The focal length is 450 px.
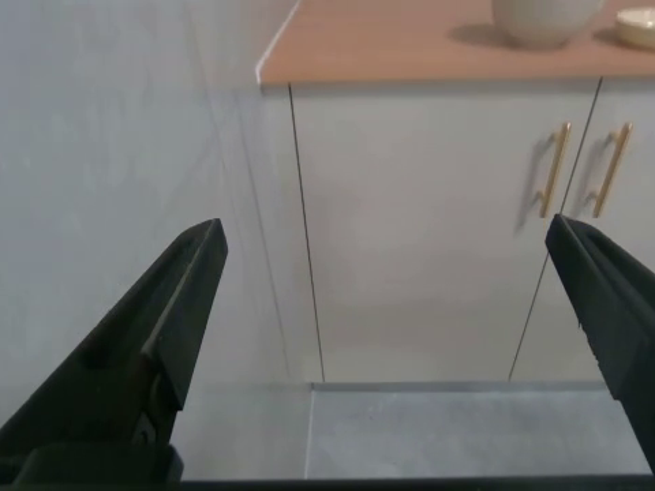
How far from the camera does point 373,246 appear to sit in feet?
2.312

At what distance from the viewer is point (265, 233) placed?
1.843ft

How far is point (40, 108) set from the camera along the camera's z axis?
0.189 meters

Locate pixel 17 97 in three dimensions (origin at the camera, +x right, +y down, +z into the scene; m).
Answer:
(-0.118, -0.057, 0.177)

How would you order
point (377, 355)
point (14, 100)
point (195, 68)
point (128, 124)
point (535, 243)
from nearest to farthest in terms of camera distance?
point (14, 100)
point (128, 124)
point (195, 68)
point (535, 243)
point (377, 355)

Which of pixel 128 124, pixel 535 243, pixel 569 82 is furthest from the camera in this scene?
pixel 535 243

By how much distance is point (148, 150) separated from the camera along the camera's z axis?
27.5cm

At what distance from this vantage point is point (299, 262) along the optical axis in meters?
0.725

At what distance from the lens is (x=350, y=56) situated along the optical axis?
0.535 m

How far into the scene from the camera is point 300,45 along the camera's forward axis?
0.575 m

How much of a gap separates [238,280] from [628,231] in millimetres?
611

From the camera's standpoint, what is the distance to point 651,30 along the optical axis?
525 mm

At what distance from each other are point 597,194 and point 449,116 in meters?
0.270

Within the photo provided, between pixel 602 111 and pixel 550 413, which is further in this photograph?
pixel 550 413

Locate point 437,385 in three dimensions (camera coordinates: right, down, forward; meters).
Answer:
(0.258, 0.328, 1.024)

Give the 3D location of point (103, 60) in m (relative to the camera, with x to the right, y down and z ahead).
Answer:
(-0.111, -0.092, 0.229)

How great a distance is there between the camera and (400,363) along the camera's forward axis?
0.893 meters

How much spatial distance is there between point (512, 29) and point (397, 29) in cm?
16.9

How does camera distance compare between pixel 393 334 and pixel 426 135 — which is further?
pixel 393 334

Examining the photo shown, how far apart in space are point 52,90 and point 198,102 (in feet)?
0.529

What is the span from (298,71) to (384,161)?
16.4 centimetres

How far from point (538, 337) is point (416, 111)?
0.532m

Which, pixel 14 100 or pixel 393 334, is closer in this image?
pixel 14 100
